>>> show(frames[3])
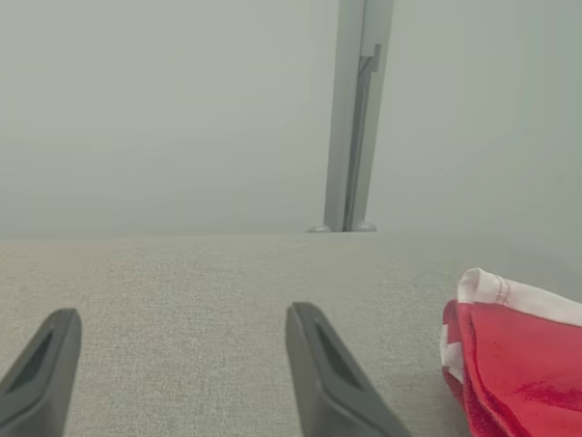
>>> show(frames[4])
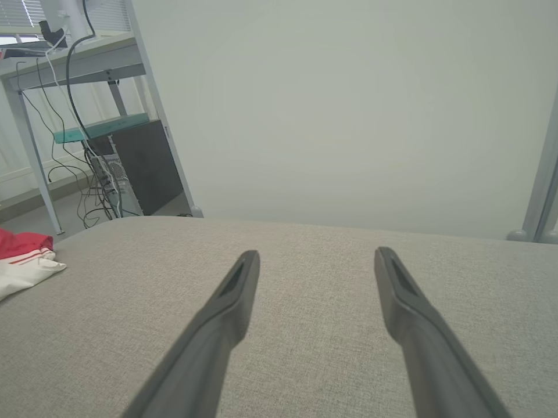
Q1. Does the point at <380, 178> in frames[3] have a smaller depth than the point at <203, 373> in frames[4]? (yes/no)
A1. No.

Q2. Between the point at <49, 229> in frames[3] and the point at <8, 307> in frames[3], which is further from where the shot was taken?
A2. The point at <49, 229> in frames[3].

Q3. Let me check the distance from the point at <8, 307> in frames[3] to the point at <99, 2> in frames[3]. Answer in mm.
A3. About 484 mm.

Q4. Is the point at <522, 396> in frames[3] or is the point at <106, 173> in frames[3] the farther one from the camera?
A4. The point at <106, 173> in frames[3].

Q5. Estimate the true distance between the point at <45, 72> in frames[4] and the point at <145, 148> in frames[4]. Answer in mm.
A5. About 657 mm.

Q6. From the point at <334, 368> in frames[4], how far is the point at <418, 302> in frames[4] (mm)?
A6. About 182 mm.

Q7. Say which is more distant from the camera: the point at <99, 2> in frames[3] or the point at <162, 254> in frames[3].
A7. The point at <99, 2> in frames[3].

